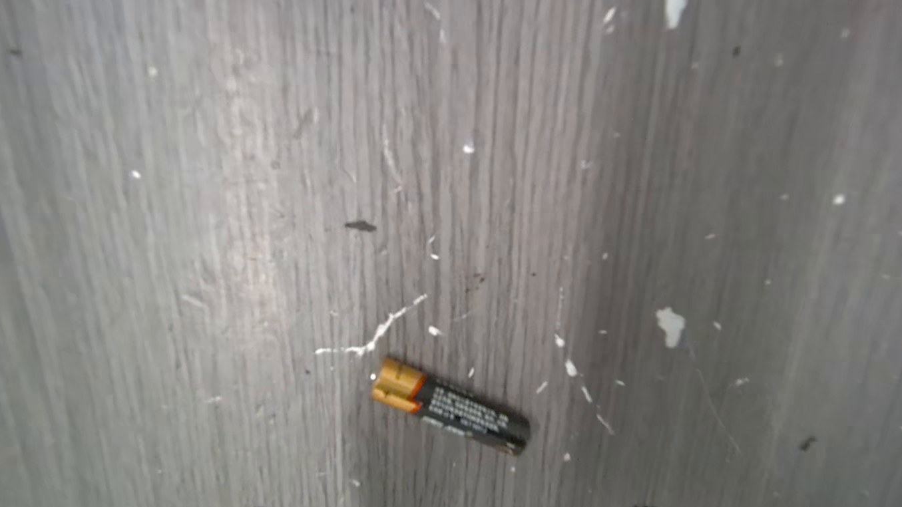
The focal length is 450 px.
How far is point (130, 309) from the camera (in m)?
0.113
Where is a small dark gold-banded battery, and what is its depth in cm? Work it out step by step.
Position in the image: (412, 392)
Endpoints: (378, 376), (527, 441)
Size in the image = √((527 − 378)² + (441 − 376)²) = 163 px
True size ≈ 4.4 cm
Distance = focal length × true size ÷ size in the image = 450 × 4.4 ÷ 163 = 12.1 cm
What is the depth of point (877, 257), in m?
0.118
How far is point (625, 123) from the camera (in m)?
0.105
